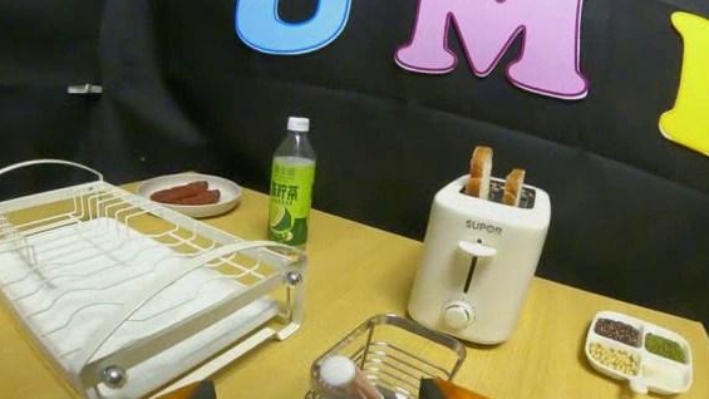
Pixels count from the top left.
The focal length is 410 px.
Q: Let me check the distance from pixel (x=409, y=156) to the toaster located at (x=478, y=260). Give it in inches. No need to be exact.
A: 15 in.
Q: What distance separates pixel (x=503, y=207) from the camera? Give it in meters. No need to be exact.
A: 0.39 m.
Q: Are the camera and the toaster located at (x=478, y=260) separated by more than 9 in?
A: Yes.
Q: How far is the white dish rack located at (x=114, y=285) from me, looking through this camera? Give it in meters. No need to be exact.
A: 0.40 m.
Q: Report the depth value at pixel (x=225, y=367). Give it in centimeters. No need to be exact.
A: 32 cm.
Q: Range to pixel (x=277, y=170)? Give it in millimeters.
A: 535 mm.
